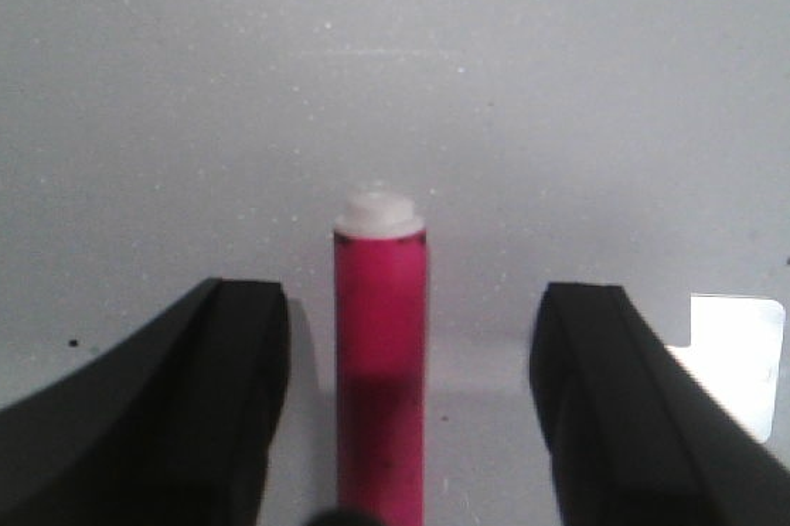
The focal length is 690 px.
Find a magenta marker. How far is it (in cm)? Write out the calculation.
Position in the image: (378, 236)
Edge pixels: (337, 368), (424, 368)
Apparent size = 424 - 337 = 87 px
Physical size ≈ 1.5 cm
Distance from the camera = focal length · physical size / apparent size = 690 · 1.5 / 87 = 11.9 cm
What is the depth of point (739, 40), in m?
0.125
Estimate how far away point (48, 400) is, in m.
0.076
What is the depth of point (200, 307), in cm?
10.1
